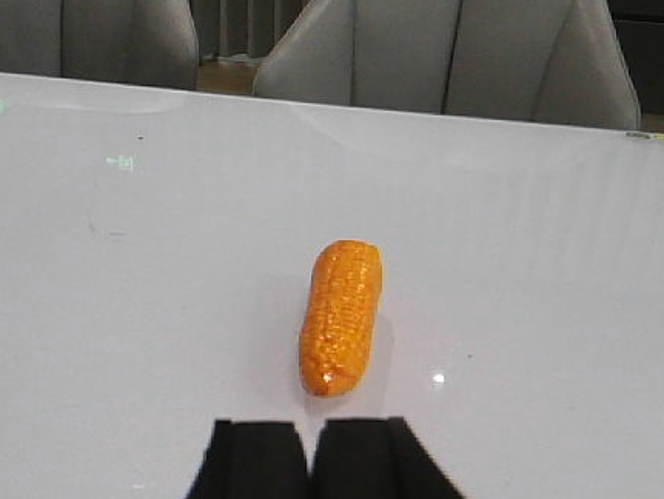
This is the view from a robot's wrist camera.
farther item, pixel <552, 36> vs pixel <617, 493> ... pixel <552, 36>
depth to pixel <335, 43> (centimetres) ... 103
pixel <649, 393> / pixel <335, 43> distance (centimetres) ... 71
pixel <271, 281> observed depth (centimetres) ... 52
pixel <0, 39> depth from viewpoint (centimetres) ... 119
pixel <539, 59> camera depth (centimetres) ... 98
